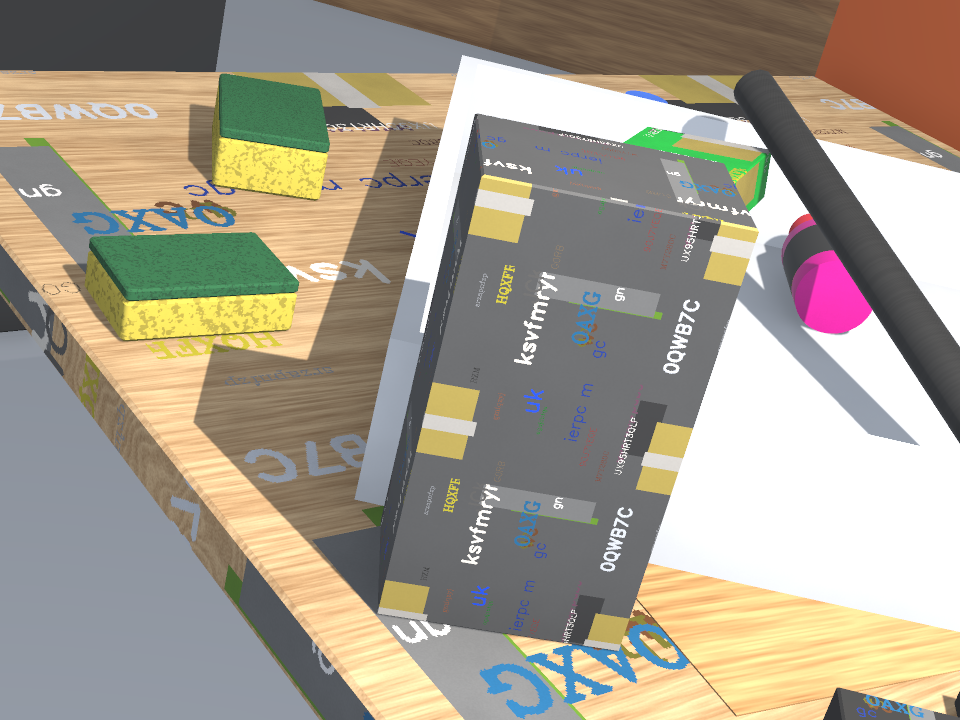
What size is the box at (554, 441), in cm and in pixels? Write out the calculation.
Actual size ≈ 18.2 cm
Endpoints: (510, 634), (623, 143)
Size in the image = √((623 − 510)² + (634 − 143)²) = 504 px
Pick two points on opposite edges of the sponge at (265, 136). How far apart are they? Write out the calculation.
Actual size ≈ 6.8 cm
Endpoints: (212, 128), (329, 146)
Size in the image = √((329 − 212)² + (146 − 128)²) = 118 px
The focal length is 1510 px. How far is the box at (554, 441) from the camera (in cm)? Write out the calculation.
Depth = focal length × actual size / size in the image = 1510 × 18.2 / 504 = 54.5 cm
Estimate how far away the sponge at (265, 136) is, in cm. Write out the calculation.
Depth = focal length × actual size / size in the image = 1510 × 6.8 / 118 = 87.0 cm
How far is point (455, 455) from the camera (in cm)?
51.6
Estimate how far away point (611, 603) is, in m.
0.548
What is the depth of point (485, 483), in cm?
52.2
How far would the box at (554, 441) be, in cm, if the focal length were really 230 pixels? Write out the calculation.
Depth = focal length × actual size / size in the image = 230 × 18.2 / 504 = 8.3 cm
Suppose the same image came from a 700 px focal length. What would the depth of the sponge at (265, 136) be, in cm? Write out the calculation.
Depth = focal length × actual size / size in the image = 700 × 6.8 / 118 = 40.3 cm
